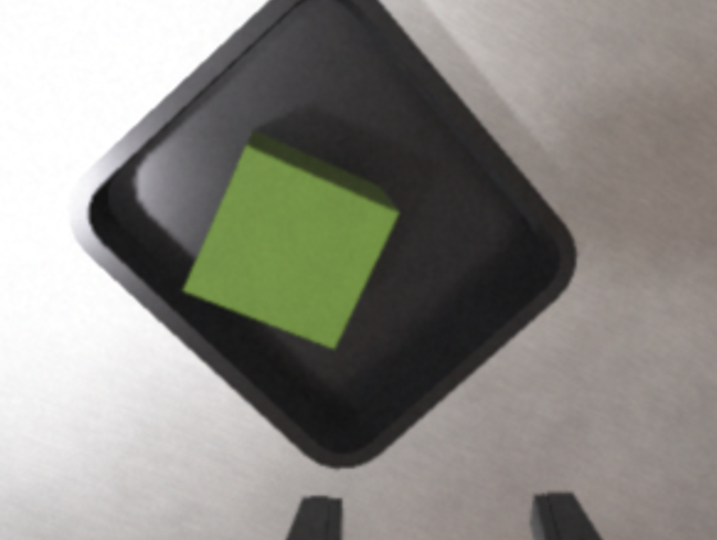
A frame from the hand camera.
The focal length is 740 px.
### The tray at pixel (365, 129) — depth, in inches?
12.4 in

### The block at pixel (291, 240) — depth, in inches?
10.5 in

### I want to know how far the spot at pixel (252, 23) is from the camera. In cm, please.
26.6 cm

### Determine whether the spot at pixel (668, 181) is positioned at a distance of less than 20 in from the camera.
yep

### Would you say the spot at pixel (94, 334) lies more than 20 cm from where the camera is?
yep

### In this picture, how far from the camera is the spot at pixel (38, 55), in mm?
297 mm

